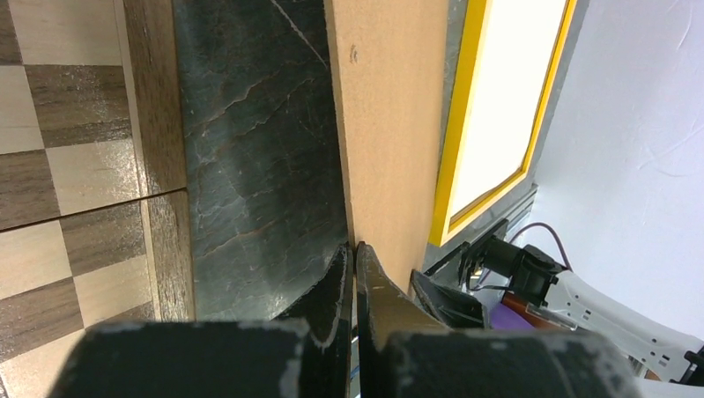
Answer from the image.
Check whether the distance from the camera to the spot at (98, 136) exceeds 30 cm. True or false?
False.

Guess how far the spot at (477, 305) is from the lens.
36.1 cm.

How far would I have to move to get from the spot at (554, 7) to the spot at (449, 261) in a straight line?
42.4 cm.

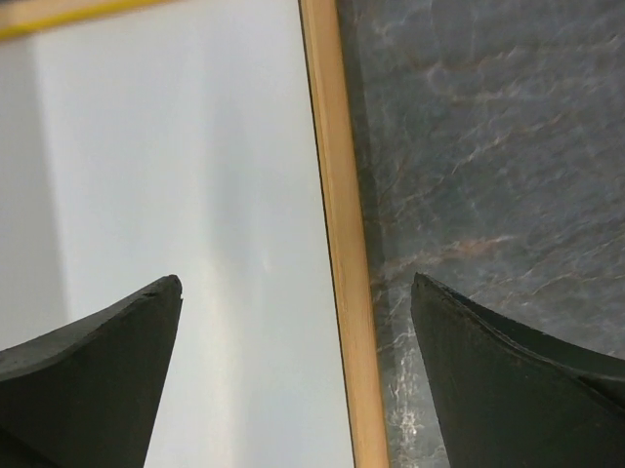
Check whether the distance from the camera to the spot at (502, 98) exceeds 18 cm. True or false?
True.

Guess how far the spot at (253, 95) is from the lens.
25.6 cm.

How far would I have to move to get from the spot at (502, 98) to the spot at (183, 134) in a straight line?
18.9 cm.

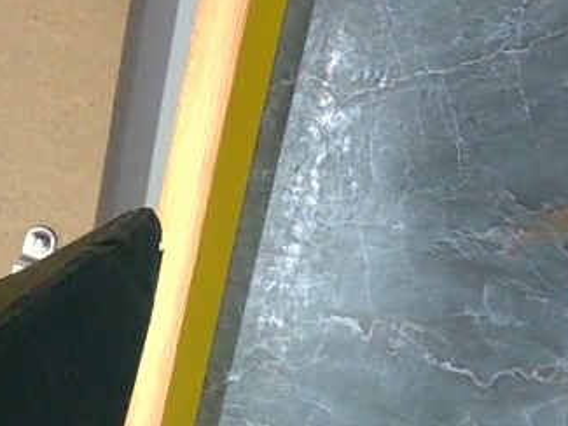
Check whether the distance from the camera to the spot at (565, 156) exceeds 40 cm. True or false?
False.

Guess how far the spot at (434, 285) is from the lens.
19.9 cm.

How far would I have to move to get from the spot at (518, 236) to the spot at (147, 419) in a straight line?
12.2 cm.

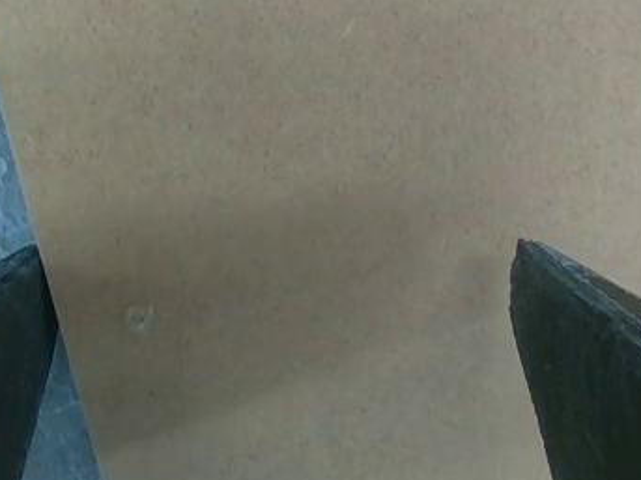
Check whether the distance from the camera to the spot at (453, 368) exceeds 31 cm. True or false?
False.

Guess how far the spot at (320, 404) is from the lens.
17.0 cm.

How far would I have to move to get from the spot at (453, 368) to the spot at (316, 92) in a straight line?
6.8 cm.

